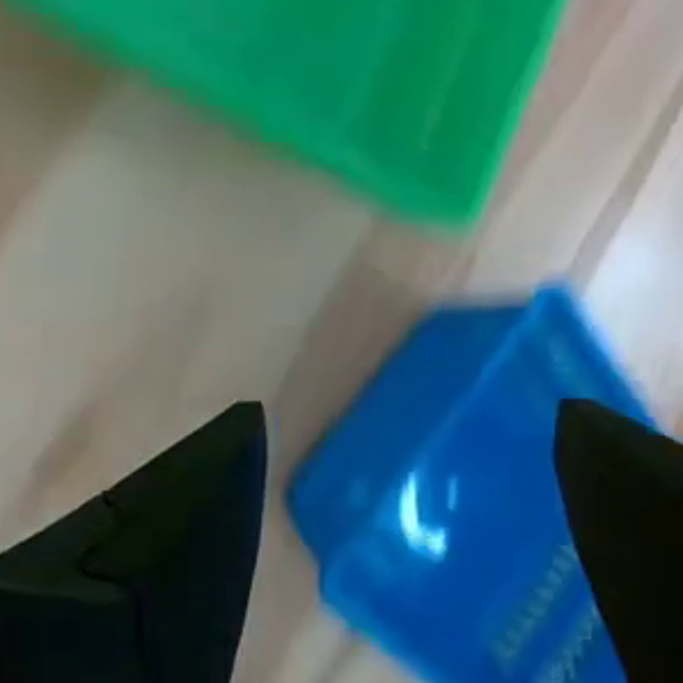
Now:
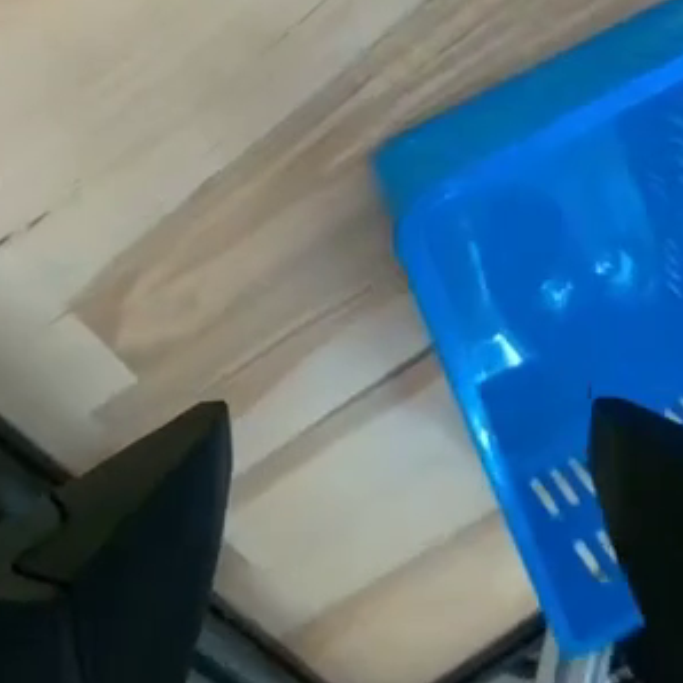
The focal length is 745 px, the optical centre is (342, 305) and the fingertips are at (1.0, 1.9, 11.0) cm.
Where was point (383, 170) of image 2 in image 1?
[296, 509]
